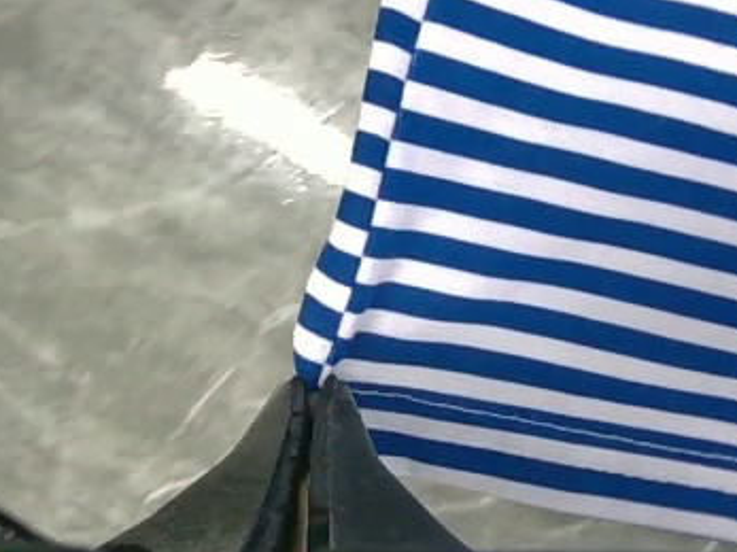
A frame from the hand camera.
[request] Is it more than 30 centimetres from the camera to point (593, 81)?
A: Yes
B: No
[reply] B
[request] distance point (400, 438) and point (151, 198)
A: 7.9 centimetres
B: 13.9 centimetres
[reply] A
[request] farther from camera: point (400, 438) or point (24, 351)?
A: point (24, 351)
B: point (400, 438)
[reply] A
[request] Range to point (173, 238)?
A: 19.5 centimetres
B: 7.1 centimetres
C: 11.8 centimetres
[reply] A
